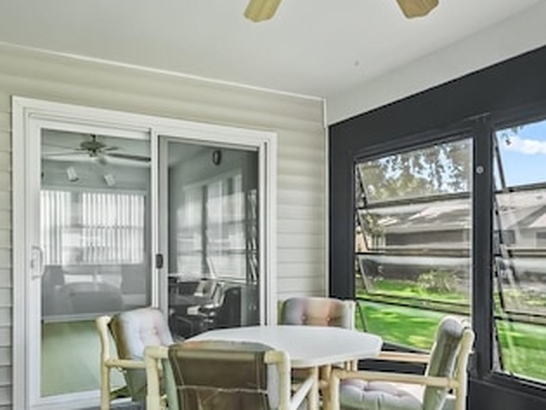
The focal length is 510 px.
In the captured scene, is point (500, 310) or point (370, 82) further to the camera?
point (370, 82)

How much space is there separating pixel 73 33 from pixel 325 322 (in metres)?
2.60

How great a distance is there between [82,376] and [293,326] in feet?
5.66

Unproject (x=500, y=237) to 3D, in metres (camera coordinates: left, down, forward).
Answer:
(-1.49, 0.22, 3.21)

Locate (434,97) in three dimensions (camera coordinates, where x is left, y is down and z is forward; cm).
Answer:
(-121, -79, 378)

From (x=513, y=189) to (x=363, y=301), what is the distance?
178cm

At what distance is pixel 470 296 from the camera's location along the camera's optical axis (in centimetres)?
339

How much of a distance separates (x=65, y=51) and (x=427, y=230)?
9.86 ft

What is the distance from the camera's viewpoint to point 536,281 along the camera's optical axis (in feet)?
9.77

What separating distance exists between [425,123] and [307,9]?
1308 mm

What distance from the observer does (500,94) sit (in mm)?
3234

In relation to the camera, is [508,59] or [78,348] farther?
[78,348]

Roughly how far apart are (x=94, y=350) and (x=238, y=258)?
141 centimetres

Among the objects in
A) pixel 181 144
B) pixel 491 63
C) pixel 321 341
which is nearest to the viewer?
pixel 321 341

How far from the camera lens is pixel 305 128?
4.86 metres

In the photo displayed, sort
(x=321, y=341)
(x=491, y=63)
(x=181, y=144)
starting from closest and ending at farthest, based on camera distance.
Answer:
(x=321, y=341)
(x=491, y=63)
(x=181, y=144)

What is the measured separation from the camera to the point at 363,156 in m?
4.54

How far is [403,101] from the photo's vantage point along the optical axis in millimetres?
4096

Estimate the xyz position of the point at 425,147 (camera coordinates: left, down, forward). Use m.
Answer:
(-1.20, -0.43, 3.92)

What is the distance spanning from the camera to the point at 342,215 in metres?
4.70

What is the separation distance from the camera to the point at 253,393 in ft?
6.41

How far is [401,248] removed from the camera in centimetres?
409
